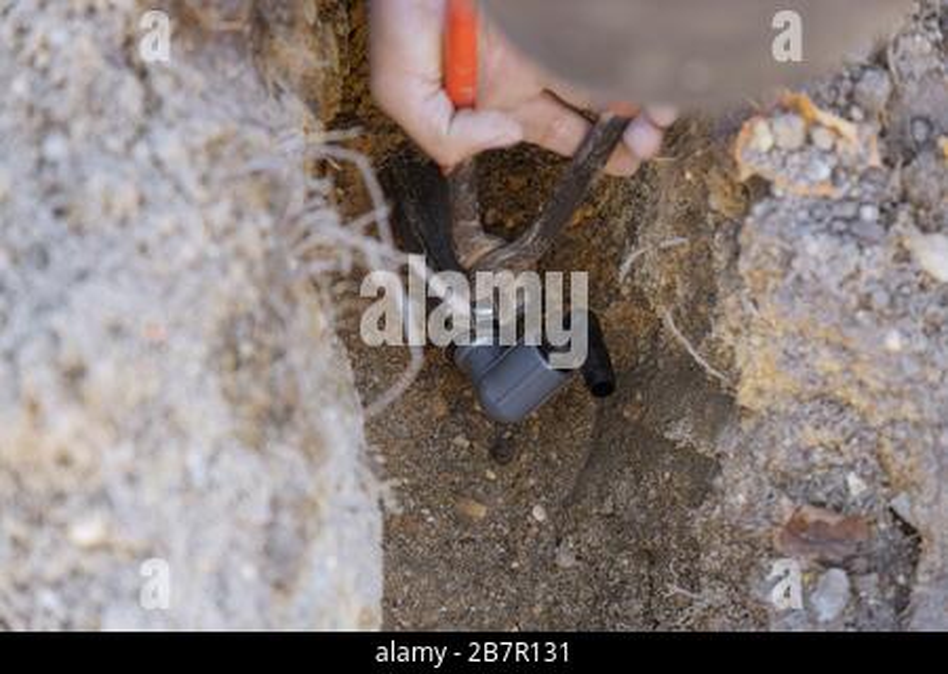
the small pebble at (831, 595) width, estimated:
2.1 cm.
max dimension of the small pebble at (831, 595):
3.3 cm.
